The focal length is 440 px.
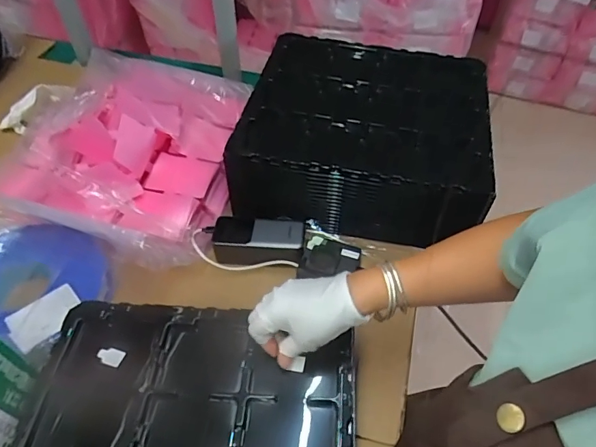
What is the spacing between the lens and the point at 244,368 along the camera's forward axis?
49.8 cm

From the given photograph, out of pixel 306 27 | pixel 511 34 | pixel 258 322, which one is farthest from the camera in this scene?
pixel 511 34

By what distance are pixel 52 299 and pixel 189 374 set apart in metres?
0.219

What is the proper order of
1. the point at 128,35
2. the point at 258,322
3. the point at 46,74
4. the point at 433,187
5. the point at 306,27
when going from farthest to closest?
1. the point at 128,35
2. the point at 306,27
3. the point at 46,74
4. the point at 433,187
5. the point at 258,322

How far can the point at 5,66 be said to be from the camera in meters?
1.027

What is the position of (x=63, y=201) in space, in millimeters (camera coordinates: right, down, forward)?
(-336, -31, 663)

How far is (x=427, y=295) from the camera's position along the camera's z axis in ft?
1.533

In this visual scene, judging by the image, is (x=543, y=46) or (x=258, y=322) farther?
(x=543, y=46)

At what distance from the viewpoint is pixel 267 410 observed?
0.469 meters

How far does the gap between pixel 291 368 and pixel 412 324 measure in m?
0.173

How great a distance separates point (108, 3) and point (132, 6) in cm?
11.6

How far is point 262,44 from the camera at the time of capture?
222.2cm

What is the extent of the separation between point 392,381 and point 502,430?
294mm

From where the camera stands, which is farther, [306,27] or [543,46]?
[543,46]

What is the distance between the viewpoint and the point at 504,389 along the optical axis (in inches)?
10.44

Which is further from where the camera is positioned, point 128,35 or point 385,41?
point 128,35

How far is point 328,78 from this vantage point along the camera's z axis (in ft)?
2.475

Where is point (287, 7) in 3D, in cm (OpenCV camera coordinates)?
(-4.7, -101.9, 216.7)

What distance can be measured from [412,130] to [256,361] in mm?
405

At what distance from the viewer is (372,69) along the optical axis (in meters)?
0.791

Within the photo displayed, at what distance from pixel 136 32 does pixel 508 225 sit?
6.589 feet

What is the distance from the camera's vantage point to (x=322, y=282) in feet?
1.616

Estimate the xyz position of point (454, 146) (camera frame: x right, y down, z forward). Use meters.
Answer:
(0.230, -0.112, 0.644)
